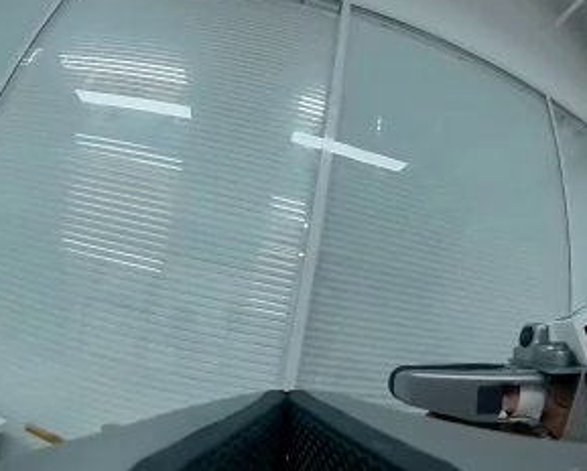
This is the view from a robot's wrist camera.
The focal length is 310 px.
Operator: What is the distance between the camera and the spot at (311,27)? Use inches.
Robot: 39.8 in.
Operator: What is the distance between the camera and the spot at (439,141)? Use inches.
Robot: 38.9 in.
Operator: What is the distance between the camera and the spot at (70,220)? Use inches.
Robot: 28.0 in.
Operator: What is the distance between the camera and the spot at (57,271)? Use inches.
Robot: 26.7 in.
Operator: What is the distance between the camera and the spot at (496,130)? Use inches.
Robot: 41.9 in.
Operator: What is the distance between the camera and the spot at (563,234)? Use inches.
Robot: 40.5 in.
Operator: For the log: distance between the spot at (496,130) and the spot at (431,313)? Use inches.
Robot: 31.1 in.
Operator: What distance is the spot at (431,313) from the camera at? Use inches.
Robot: 33.2 in.
